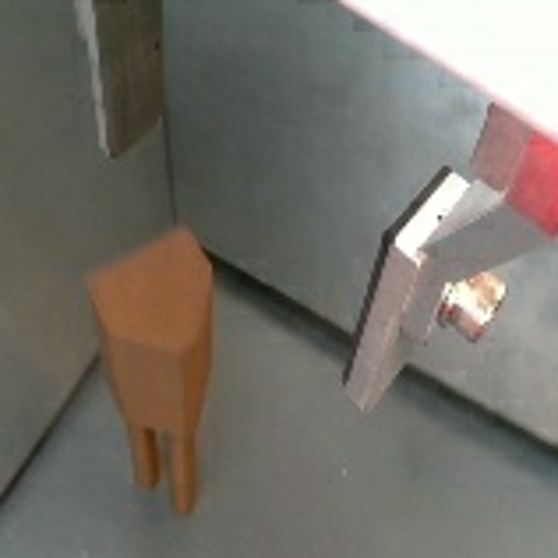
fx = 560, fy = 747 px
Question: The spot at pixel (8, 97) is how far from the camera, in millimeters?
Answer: Estimated at 258 mm.

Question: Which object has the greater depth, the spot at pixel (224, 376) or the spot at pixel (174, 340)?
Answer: The spot at pixel (224, 376).

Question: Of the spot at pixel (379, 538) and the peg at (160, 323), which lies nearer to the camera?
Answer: Going with the peg at (160, 323).

